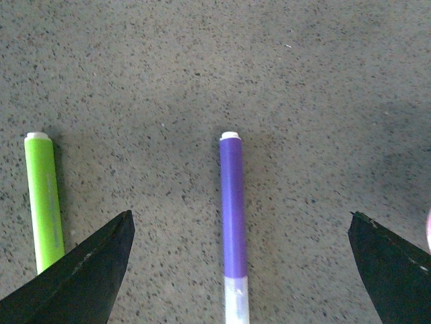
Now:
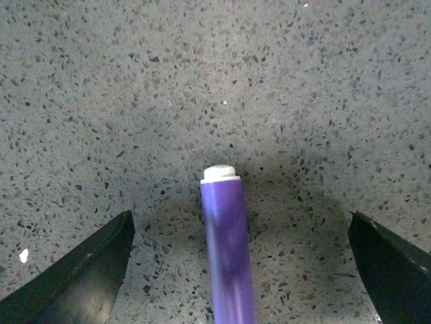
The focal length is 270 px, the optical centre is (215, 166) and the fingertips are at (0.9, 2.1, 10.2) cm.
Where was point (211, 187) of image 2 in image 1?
[226, 141]
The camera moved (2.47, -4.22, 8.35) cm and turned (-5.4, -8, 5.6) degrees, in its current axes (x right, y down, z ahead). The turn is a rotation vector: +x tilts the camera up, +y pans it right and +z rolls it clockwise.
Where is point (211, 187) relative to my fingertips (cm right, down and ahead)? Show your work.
Same point in image 1: (226, 141)
Lens distortion: small
Corrected for the turn = (226, 141) rotated by (5.4, 8, -5.6) degrees = (261, 112)
Parallax in y = 112 − 187 = -75 px
Pixels from centre = 112 − 166 = -54 px
Depth = (focal length × move down − pixels from centre × move ahead) ÷ parallax = (270 × (-4.22) − (-54) × 8.35) ÷ (-75) = (-1139.4 − (-450.9)) ÷ (-75) = -688.5 ÷ (-75) = 9.2 cm
Right of the camera = (x − centre x) × depth ÷ focal length = (211 − 215) × 9.2 ÷ 270 = -0.1 cm
Down from the camera = (y − centre y) × depth ÷ focal length = (187 − 166) × 9.2 ÷ 270 = 0.7 cm
From the fingertips = (right, down, depth) − fingertips = (-0.1, 0.7, 9.2) − (0.9, 2.1, 10.2) = (-1.0, -1.4, -1.0) cm
If I closed now, would that point be between the fingertips? maybe
